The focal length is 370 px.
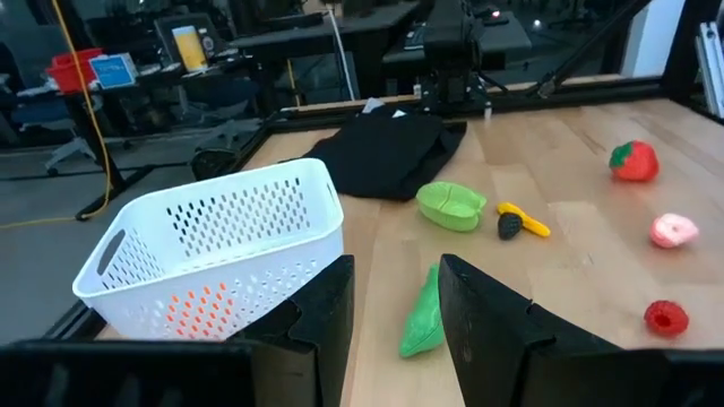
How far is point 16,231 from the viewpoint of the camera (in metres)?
2.341

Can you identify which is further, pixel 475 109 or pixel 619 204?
pixel 475 109

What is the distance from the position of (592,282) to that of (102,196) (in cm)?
309.0

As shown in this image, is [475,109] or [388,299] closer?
[388,299]

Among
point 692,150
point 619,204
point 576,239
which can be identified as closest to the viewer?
point 576,239

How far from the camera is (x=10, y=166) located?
11.257 ft

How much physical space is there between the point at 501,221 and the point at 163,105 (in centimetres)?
379.9

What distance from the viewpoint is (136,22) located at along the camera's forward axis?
324.4 centimetres

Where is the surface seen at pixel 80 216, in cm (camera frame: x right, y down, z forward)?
(-184.8, 6.0, 235.5)

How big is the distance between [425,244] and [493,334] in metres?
0.304

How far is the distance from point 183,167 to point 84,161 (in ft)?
4.063

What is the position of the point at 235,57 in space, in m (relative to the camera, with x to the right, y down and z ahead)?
(-0.705, -0.818, 1.984)

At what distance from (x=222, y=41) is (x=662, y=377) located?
8.215ft

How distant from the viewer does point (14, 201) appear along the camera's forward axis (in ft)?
9.022

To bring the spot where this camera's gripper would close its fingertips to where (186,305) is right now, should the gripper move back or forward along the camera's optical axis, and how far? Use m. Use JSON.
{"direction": "forward", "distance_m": 0.148}

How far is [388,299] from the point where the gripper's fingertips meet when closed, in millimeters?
213

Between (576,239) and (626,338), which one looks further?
(576,239)

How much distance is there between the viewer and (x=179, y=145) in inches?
129.93

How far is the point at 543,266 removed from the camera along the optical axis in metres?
0.322

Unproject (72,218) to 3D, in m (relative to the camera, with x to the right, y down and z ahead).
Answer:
(-1.917, 0.076, 2.376)

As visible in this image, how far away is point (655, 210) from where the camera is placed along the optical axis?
36.7 cm

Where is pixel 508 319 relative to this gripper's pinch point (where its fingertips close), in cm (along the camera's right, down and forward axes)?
(1.6, 0.2, -4.2)

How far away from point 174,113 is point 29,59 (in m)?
1.260

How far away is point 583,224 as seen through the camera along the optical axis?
0.364 m

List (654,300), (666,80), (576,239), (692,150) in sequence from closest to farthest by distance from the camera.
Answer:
(654,300) < (576,239) < (692,150) < (666,80)

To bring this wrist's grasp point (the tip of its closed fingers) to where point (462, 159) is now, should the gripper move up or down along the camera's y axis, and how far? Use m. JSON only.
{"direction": "up", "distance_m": 0.086}

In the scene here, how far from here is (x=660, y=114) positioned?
56.6cm
